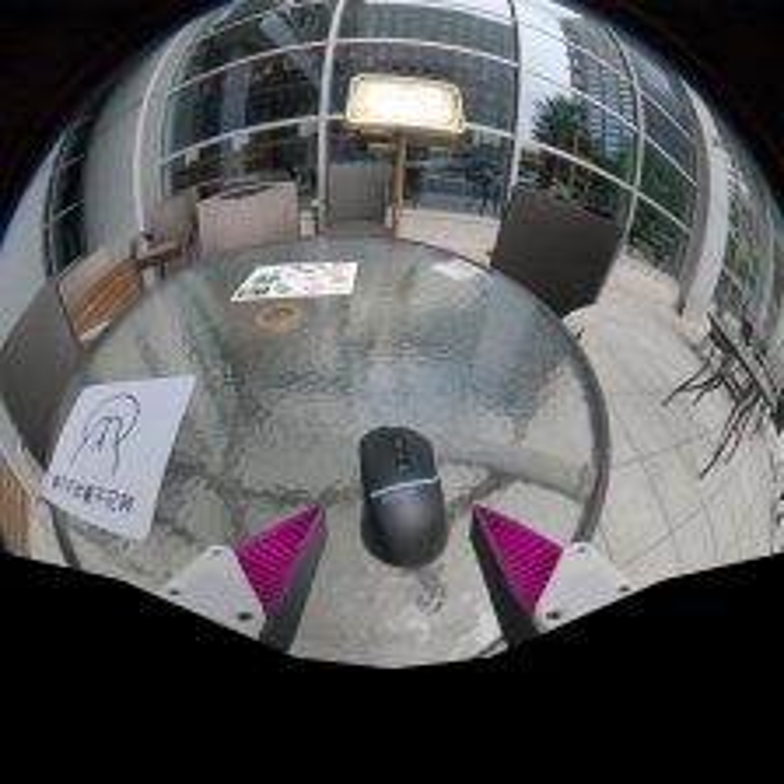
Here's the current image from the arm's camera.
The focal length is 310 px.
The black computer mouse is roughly 5.1 centimeters across.
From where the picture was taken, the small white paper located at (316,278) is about 51.8 centimeters away.
